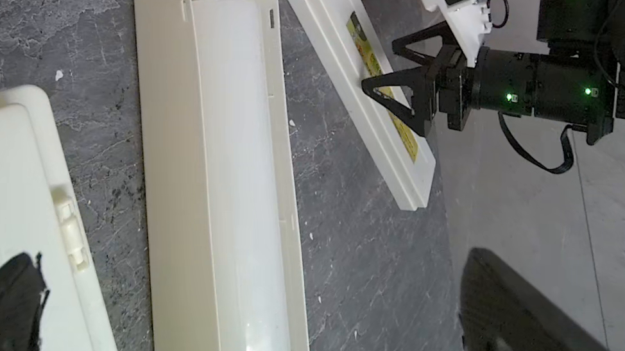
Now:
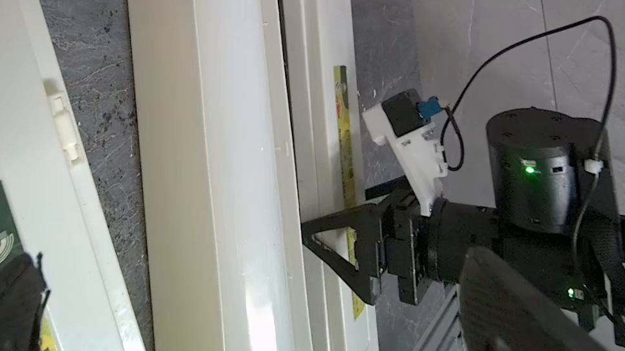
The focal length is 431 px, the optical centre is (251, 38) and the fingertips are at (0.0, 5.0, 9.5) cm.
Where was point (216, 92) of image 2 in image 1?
[221, 176]
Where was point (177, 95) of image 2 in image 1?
[183, 176]
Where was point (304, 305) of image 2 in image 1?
out of view
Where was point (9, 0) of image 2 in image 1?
[24, 122]
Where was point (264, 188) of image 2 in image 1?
[270, 267]
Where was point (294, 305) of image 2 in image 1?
out of view
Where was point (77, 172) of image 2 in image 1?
[82, 276]
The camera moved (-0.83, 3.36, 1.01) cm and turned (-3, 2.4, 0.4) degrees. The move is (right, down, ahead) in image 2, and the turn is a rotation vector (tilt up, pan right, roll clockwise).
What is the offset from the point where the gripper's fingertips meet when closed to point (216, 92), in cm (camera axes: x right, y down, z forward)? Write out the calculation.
In image 1: (221, 176)
Lens distortion: small, but non-square pixels can throw off triangulation
Depth ≈ 24.9 cm
Right of the camera ≈ -2.1 cm
Down from the camera ≈ 2.9 cm
From the fingertips = (right, down, depth) − fingertips = (-2.1, 2.9, 24.9) − (0.0, 5.0, 9.5) = (-2.1, -2.1, 15.4) cm
Would the fingertips close on that exact spot? no
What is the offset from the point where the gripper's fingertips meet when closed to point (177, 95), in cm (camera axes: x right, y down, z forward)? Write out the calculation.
In image 1: (183, 176)
Lens distortion: small, but non-square pixels can throw off triangulation
Depth ≈ 25.8 cm
Right of the camera ≈ -4.4 cm
Down from the camera ≈ 3.2 cm
From the fingertips = (right, down, depth) − fingertips = (-4.4, 3.2, 25.8) − (0.0, 5.0, 9.5) = (-4.4, -1.8, 16.3) cm
Would the fingertips close on that exact spot? no
